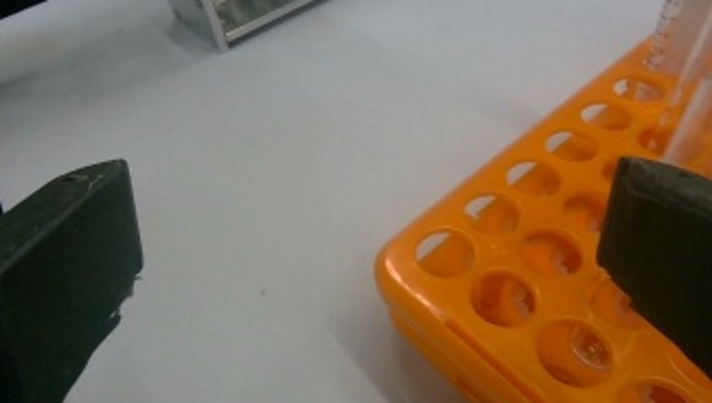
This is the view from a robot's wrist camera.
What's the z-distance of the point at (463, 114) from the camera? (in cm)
approx. 27.3 cm

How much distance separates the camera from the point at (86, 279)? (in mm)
approx. 70 mm

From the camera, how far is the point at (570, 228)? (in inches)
approx. 6.0 in

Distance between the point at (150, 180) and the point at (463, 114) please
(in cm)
approx. 18.4 cm

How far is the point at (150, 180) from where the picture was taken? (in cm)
approx. 27.1 cm

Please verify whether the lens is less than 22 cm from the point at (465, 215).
yes

